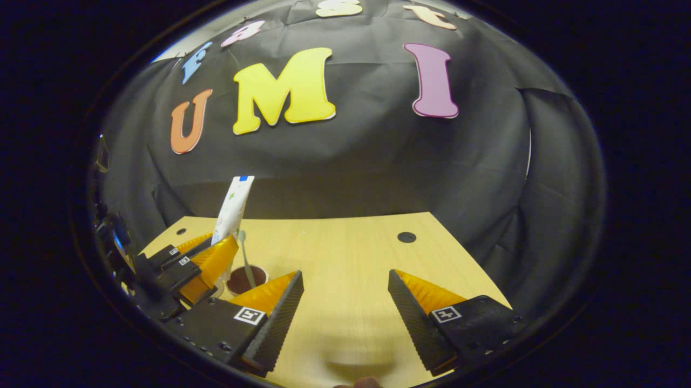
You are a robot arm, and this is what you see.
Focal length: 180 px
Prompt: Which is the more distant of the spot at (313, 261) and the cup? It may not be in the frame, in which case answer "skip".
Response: the spot at (313, 261)

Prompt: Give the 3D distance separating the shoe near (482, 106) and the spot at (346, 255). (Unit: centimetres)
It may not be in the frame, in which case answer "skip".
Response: skip

